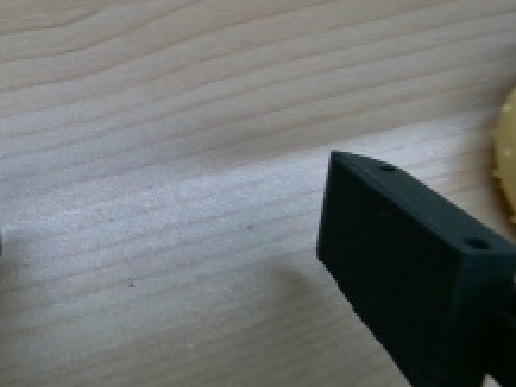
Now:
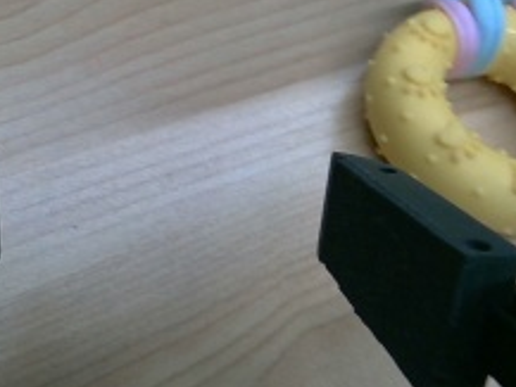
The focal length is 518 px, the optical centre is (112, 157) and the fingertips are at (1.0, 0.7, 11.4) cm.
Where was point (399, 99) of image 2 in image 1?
out of view
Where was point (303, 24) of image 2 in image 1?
[409, 57]
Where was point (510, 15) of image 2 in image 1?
out of view
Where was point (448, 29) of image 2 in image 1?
out of view
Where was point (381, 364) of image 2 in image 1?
out of view
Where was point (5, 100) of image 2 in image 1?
[55, 121]
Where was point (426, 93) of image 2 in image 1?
out of view
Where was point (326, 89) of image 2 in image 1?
[440, 136]
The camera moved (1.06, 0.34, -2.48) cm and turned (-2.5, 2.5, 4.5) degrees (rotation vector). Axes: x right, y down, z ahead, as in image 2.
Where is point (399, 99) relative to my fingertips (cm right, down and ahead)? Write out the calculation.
In image 1: out of view, so can't triangulate
Depth ≈ 13.2 cm
Right of the camera = (x - centre x) × depth / focal length = (399 - 112) × 13.2 / 518 = 7.3 cm
Down from the camera = (y - centre y) × depth / focal length = (99 - 157) × 13.2 / 518 = -1.5 cm
From the fingertips = (right, down, depth) - fingertips = (7.3, -1.5, 13.2) - (1.0, 0.7, 11.4) = (6.3, -2.2, 1.8) cm
If I closed now, would that point be between the fingertips? no
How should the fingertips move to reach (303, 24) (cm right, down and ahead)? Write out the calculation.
In image 1: (409, 57)
Lens distortion: small
Without the rotation = (409, 57) rotated by (2.5, -2.5, -4.5) degrees = (373, 14)
Parallax in x = 373 - 303 = 70 px
Pixels from centre = 373 - 112 = 261 px
Depth = (focal length × move right - pixels from centre × move ahead) / parallax = (518 × 1.06 - 261 × (-2.48)) / 70 = (549.08 - (-647.28)) / 70 = 1196.36 / 70 = 17.1 cm
Right of the camera = (x - centre x) × depth / focal length = (303 - 112) × 17.1 / 518 = 6.3 cm
Down from the camera = (y - centre y) × depth / focal length = (24 - 157) × 17.1 / 518 = -4.4 cm
From the fingertips = (right, down, depth) - fingertips = (6.3, -4.4, 17.1) - (1.0, 0.7, 11.4) = (5.3, -5.1, 5.7) cm
If I closed now, would that point be between the fingertips? no
